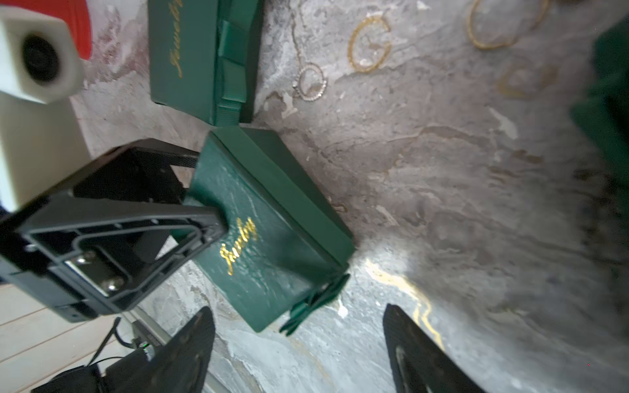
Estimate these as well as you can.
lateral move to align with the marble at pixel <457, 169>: Right: 2.5in
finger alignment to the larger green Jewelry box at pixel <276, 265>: Left: 0.6in, up: 0.3in
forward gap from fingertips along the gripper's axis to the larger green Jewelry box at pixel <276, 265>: 0.9in
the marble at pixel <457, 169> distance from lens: 3.6in
